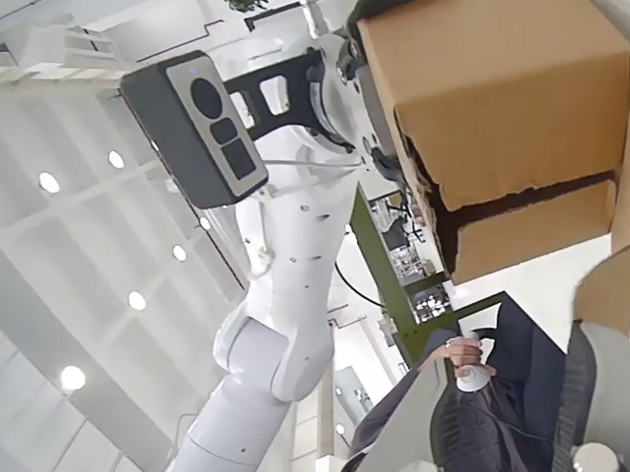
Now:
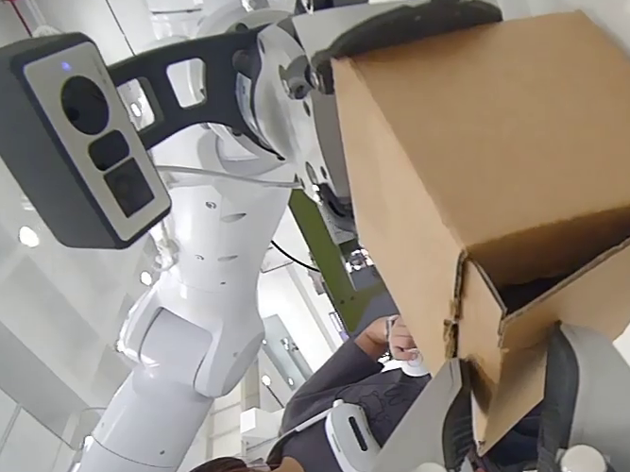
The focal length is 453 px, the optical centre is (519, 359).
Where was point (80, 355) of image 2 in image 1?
[177, 405]
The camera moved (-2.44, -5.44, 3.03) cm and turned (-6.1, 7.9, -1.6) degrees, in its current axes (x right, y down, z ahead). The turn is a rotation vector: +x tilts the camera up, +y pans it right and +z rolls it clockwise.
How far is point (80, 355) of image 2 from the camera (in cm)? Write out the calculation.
Match in image 1: (177, 405)
Lens distortion: too large to triangulate
Depth ≈ 501.4 cm
